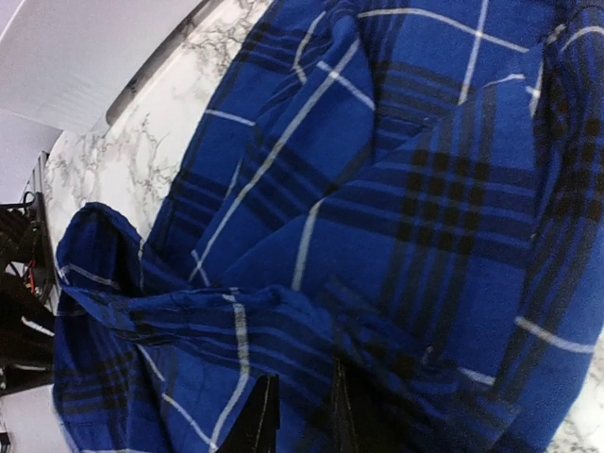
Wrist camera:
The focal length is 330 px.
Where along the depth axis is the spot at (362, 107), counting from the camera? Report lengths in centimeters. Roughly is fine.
16cm
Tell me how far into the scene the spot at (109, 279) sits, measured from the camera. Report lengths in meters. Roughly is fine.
0.18m
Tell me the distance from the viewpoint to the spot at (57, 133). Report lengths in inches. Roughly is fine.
19in
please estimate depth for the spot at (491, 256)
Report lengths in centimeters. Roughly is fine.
11cm
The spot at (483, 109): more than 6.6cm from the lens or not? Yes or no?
yes
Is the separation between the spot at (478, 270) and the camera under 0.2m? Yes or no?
yes
